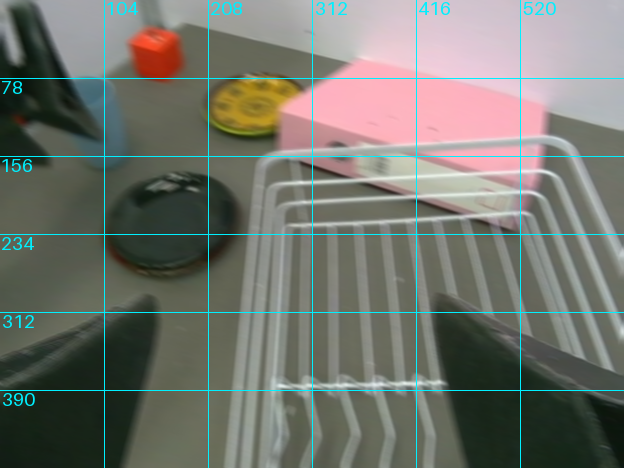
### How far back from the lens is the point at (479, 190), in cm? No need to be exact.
53

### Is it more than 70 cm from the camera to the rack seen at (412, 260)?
no

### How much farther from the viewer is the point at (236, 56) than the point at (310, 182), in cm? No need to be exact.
30

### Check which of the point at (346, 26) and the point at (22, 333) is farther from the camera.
point at (346, 26)

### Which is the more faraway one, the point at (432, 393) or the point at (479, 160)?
point at (479, 160)

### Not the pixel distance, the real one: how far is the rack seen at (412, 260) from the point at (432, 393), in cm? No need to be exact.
15

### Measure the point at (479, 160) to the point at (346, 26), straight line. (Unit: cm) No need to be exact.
38

